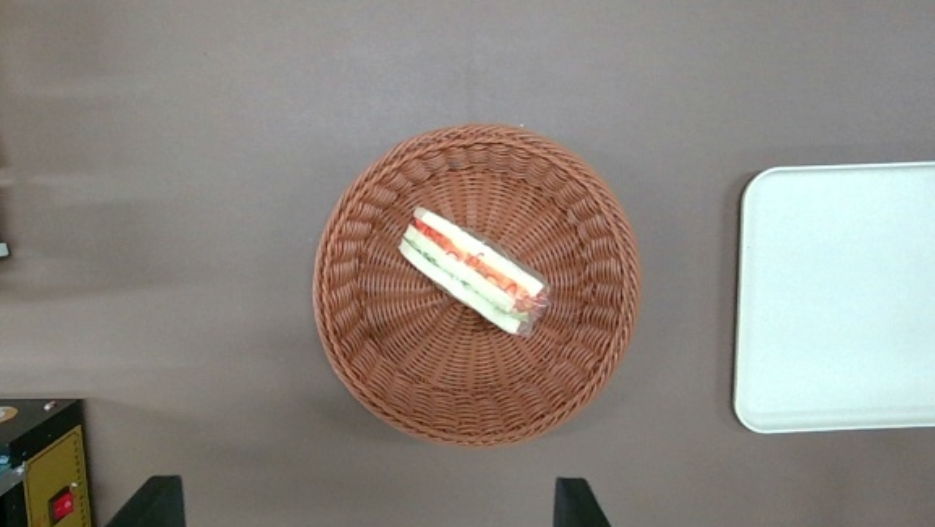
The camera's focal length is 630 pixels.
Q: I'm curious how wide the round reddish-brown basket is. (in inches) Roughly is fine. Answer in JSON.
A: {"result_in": 11}
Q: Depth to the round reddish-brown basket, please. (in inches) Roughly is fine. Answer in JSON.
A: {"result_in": 24}
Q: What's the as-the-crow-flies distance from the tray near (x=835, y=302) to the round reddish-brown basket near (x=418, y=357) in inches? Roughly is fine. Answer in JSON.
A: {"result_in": 16}
